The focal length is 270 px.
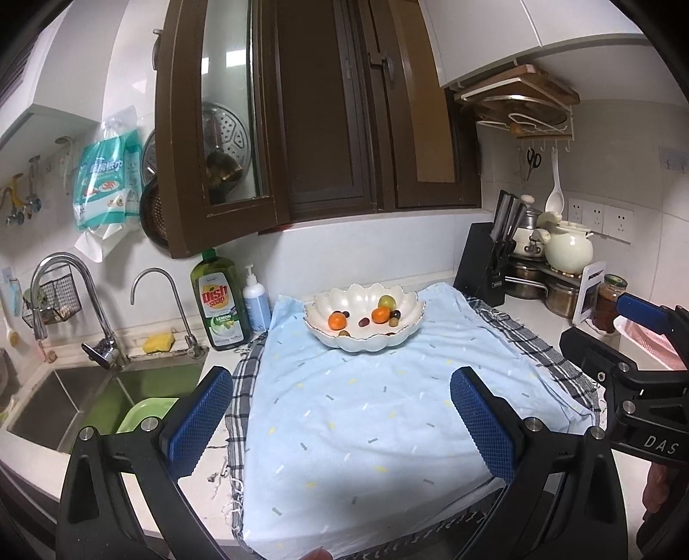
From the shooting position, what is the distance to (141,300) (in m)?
0.614

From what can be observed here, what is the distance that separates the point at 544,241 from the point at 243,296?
76.7 cm

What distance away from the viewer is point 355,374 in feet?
1.602

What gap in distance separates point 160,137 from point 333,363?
1.786 ft

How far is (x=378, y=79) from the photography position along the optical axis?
2.009 ft

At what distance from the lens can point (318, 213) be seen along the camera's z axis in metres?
0.784

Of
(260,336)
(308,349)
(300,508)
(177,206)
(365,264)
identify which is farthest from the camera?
(365,264)

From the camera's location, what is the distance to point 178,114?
305 mm

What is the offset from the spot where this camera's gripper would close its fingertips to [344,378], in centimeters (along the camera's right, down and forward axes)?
(0.5, 12.7, 35.2)

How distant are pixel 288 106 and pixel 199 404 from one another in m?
0.858

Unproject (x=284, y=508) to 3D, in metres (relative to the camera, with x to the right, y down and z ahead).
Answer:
(-0.070, 0.266, 0.241)

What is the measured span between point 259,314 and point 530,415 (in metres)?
0.621

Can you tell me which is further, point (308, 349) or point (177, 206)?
point (308, 349)

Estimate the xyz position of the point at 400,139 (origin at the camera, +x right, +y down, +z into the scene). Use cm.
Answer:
(18.1, -46.9, 69.9)

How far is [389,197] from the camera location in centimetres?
76.2

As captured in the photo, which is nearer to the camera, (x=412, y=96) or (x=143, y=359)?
(x=143, y=359)

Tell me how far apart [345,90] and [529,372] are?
93.0 centimetres

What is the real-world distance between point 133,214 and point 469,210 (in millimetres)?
1021

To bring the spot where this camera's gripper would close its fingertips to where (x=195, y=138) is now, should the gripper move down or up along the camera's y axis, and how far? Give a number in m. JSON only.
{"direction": "up", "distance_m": 0.302}

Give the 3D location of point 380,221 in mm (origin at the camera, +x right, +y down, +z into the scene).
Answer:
(109, -197, 711)

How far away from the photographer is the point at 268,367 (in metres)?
0.521

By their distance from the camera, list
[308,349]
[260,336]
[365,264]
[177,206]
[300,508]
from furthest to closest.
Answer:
[365,264], [260,336], [308,349], [177,206], [300,508]

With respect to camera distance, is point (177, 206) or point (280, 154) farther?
point (280, 154)

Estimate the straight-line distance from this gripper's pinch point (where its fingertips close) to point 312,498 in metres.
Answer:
0.257

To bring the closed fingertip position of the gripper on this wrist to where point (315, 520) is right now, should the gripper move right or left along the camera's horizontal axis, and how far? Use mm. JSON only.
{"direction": "left", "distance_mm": 31}

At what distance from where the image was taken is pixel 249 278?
2.036ft

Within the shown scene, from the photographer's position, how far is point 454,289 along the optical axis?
0.743 metres
